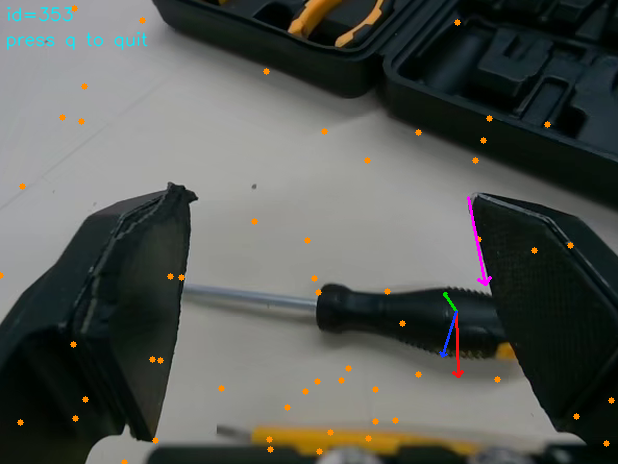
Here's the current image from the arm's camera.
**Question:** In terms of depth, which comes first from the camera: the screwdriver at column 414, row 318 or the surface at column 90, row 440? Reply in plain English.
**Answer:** The surface at column 90, row 440, by the look of it.

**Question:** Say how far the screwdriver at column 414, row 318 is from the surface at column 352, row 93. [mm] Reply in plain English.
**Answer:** Just about 151 mm.

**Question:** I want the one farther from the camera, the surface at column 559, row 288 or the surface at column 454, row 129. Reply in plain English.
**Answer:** It's the surface at column 454, row 129.

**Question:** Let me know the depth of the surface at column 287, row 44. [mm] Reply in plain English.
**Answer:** 254 mm from the camera.

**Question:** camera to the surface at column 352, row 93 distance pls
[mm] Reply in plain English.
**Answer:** Approximately 254 mm.

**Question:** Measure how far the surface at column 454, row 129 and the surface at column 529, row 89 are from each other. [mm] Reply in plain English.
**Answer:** The distance is about 53 mm.

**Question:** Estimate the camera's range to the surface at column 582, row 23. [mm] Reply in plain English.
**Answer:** Close to 245 mm.

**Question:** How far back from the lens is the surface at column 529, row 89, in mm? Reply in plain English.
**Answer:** Roughly 231 mm from the viewpoint.

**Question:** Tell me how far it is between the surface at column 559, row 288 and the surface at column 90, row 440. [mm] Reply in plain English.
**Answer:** It comes to 78 mm.

